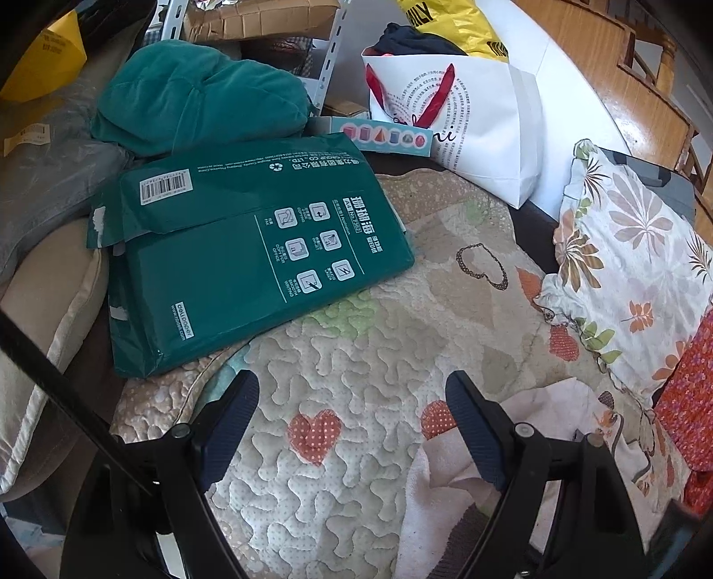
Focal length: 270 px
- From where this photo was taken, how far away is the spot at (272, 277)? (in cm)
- That's 24.2 cm.
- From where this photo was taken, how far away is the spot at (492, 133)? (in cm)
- That's 42.5 cm.
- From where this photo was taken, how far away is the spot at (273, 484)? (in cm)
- That's 16.6 cm.
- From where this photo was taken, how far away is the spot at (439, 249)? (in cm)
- That's 42.3 cm.
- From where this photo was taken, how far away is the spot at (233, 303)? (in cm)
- That's 22.0 cm.
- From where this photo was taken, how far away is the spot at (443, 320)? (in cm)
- That's 32.1 cm.
